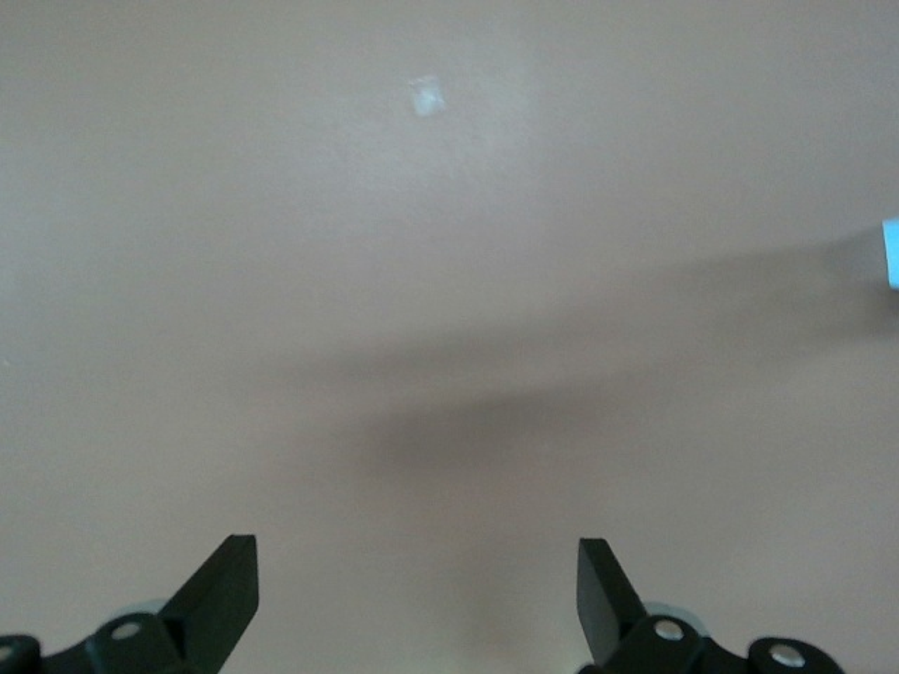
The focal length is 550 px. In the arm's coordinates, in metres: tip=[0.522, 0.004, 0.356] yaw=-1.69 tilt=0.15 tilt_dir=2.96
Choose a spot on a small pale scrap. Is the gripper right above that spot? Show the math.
Small pale scrap: at (429, 101)
Spot straight below the gripper: (446, 317)
Offset right in the picture ≈ -0.010 m
Offset up in the picture ≈ 0.191 m
Picture right, in the arm's axes = (cos(yaw), sin(yaw)) = (cos(-1.69), sin(-1.69)) = (-0.119, -0.993)
Picture up, in the arm's axes = (-sin(yaw), cos(yaw)) = (0.993, -0.119)
Move = offset right * picture right + offset up * picture up = -0.010 * (-0.119, -0.993) + 0.191 * (0.993, -0.119) = (0.191, -0.013) m
Goal = tip + move = (0.522, 0.004) + (0.191, -0.013) = (0.713, -0.009) m
Length of the move = sqrt(0.191^2 + (-0.013)^2) = 0.191 m
Lined up (within 0.02 m)? 0.191 >= 0.02, so no
